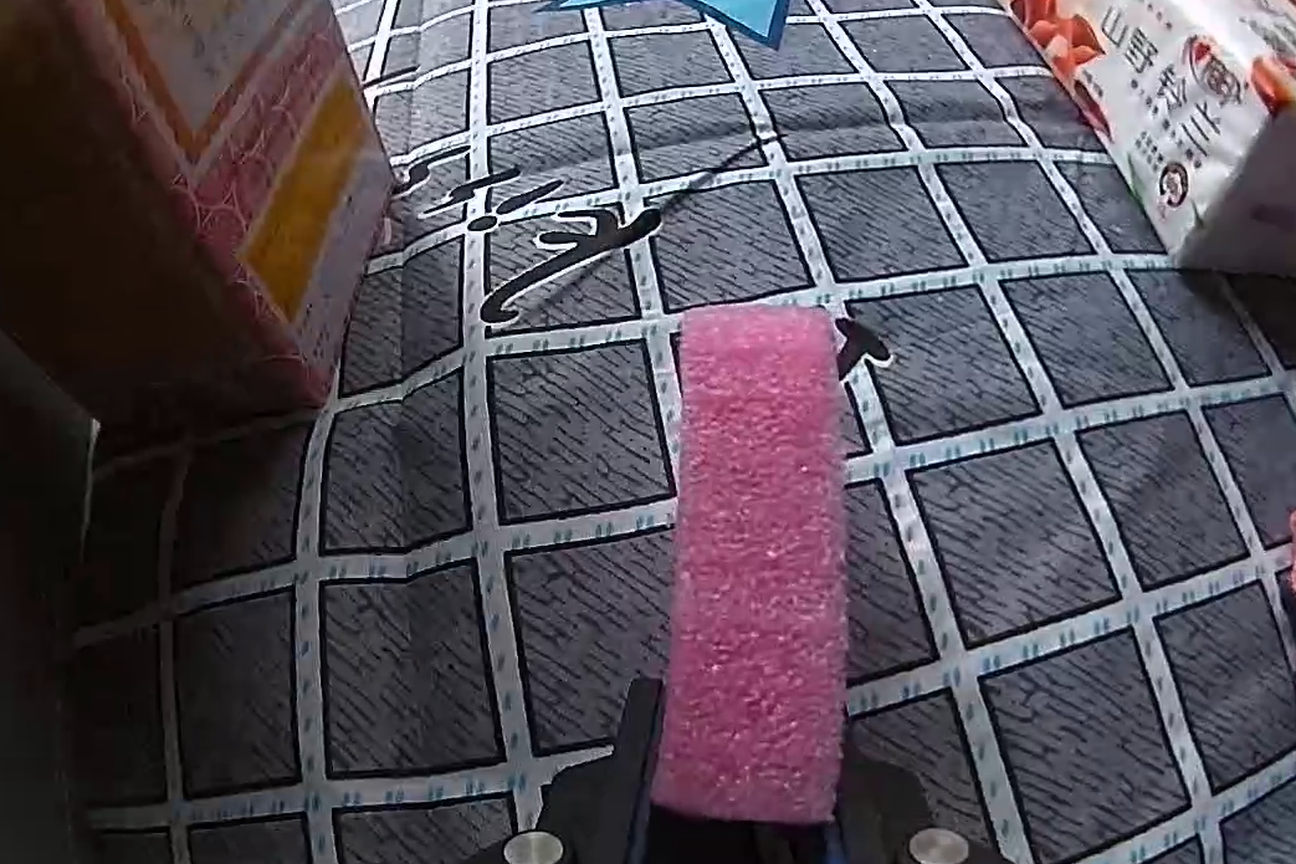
In a 1x2 grid whose cells are indexed by decreasing x, which cell contains the cloth at (x=1061, y=412), column 0 or column 1?
Answer:
Column 0.
Which way should the camera turn, right or left, for the cloth at (x=1061, y=412) to still be visible after whatever is at the centre of the current view has left the frame?
Answer:
Right.
